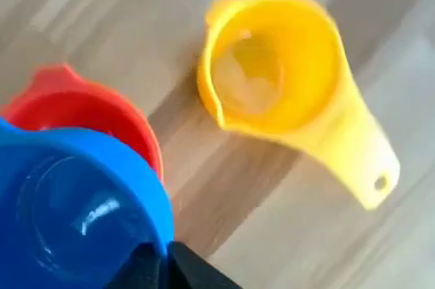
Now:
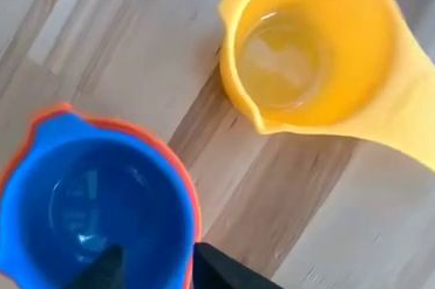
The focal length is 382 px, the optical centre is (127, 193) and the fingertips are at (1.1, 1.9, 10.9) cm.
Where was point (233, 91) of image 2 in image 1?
[204, 88]
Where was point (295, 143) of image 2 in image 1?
[247, 146]
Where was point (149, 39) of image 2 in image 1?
[142, 30]
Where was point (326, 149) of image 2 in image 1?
[272, 156]
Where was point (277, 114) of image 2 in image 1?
[237, 115]
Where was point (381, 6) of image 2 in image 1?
[332, 44]
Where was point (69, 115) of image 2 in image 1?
[67, 73]
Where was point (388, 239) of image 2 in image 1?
[308, 242]
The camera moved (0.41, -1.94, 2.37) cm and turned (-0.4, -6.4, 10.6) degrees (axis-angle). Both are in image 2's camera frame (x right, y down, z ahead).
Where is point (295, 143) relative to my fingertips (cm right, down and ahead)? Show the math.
In image 1: (247, 146)
Lens distortion: small
Corrected for the turn = (247, 146) rotated by (0.4, 6.4, -10.6) degrees = (284, 115)
Parallax in y = 115 - 143 = -28 px
Pixels from centre = 115 - 193 = -78 px
Depth = (focal length × move down - pixels from centre × move ahead) / parallax = (382 × (-1.94) - (-78) × 2.37) / (-28) = (-741.08 - (-184.86)) / (-28) = -556.22 / (-28) = 19.9 cm
Right of the camera = (x - centre x) × depth / focal length = (295 - 127) × 19.9 / 382 = 8.8 cm
Down from the camera = (y - centre y) × depth / focal length = (143 - 193) × 19.9 / 382 = -2.6 cm
Offset = (right, down, depth) - fingertips = (8.8, -2.6, 19.9) - (1.1, 1.9, 10.9) = (7.7, -4.5, 9.0) cm
Is that point where the fingertips would close? no
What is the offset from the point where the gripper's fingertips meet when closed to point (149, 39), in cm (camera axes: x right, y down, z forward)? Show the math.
In image 1: (142, 30)
Lens distortion: small
Corrected for the turn = (142, 30) rotated by (0.4, 6.4, -10.6) degrees = (154, 22)
Parallax in y = 22 - 39 = -17 px
Pixels from centre = 22 - 193 = -171 px
Depth = (focal length × move down - pixels from centre × move ahead) / parallax = (382 × (-1.94) - (-171) × 2.37) / (-17) = (-741.08 - (-405.27)) / (-17) = -335.81 / (-17) = 19.8 cm
Right of the camera = (x - centre x) × depth / focal length = (149 - 127) × 19.8 / 382 = 1.1 cm
Down from the camera = (y - centre y) × depth / focal length = (39 - 193) × 19.8 / 382 = -8.0 cm
Offset = (right, down, depth) - fingertips = (1.1, -8.0, 19.8) - (1.1, 1.9, 10.9) = (0.0, -9.9, 8.9) cm
Is that point where the fingertips would close? no
